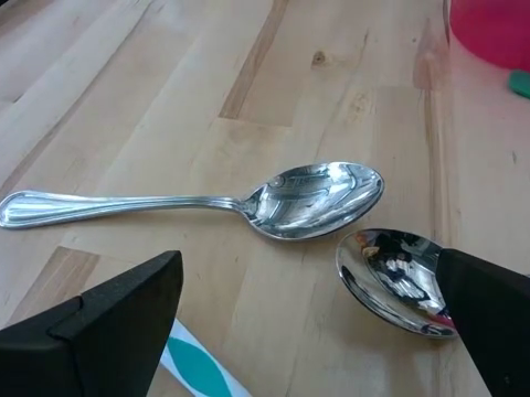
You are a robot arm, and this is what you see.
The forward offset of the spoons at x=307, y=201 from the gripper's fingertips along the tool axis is 4.7 cm.
